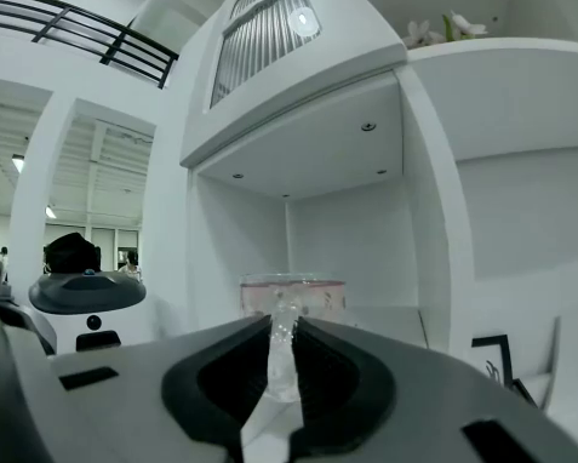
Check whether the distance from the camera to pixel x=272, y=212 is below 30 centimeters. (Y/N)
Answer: N
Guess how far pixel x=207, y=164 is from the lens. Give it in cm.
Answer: 22.7 centimeters
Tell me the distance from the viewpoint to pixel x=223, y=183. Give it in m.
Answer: 0.273 meters
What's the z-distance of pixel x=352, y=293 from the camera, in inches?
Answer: 13.2 inches
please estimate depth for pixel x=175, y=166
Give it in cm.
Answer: 88.5 centimeters
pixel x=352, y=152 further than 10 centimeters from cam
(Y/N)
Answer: Y
